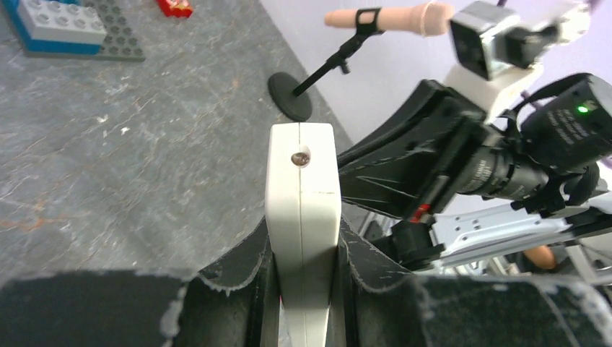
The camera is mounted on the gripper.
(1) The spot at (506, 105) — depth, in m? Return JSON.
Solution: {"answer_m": 0.217}
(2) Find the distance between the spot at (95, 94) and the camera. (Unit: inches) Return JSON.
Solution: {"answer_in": 13.9}
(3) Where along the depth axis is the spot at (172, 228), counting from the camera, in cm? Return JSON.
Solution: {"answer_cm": 35.6}
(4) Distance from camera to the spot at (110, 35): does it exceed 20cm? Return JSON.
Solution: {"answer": true}
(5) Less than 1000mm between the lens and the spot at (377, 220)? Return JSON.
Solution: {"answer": true}
